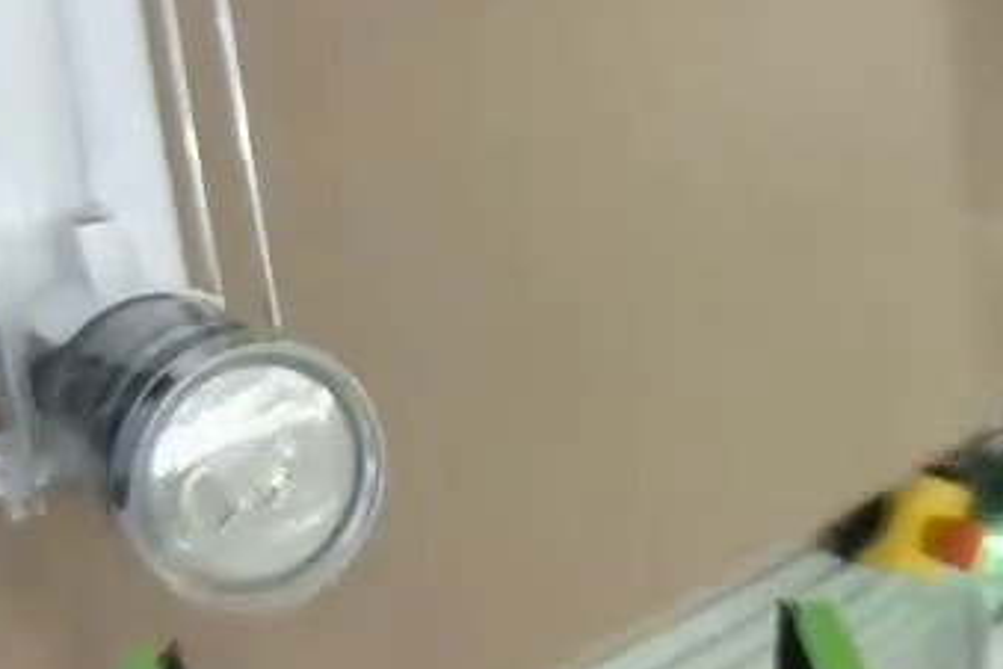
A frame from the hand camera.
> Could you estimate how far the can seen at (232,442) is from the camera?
around 20.6 cm
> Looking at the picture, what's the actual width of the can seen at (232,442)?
around 5.5 cm
